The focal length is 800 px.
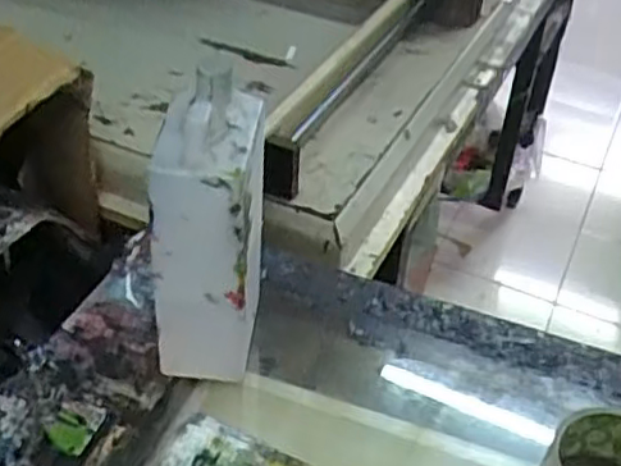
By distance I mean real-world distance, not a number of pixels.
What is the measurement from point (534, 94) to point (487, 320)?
3.499 ft

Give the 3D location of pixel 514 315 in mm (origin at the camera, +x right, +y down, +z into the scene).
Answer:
(457, 185, 1775)

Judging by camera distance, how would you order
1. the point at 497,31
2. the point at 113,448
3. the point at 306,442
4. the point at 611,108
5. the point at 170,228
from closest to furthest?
1. the point at 170,228
2. the point at 113,448
3. the point at 306,442
4. the point at 497,31
5. the point at 611,108

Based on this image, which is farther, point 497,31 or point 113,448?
point 497,31

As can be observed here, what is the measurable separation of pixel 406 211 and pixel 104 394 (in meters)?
0.39

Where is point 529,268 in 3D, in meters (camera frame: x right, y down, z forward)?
(0.559, 0.090, 2.018)

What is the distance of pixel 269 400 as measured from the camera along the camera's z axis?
0.61 m

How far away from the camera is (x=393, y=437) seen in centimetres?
60.0

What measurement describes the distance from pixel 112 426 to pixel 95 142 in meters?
0.35

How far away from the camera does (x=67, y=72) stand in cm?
66.8

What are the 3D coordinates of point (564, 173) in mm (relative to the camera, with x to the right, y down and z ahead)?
(757, -178, 2355)

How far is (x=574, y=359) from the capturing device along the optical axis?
612 mm

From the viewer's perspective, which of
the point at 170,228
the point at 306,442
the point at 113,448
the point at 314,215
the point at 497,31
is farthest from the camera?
the point at 497,31

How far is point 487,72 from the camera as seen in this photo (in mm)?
1054

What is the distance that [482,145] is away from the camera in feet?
5.32

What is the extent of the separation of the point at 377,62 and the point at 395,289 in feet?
1.20

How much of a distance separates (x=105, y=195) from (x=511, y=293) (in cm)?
117.9

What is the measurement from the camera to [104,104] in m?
0.85

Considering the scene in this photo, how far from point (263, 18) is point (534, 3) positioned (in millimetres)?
431

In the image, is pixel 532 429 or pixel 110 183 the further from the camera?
pixel 110 183

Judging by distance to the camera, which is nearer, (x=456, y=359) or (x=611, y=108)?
(x=456, y=359)

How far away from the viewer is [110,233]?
2.687 feet

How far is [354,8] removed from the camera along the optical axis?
103.0 centimetres
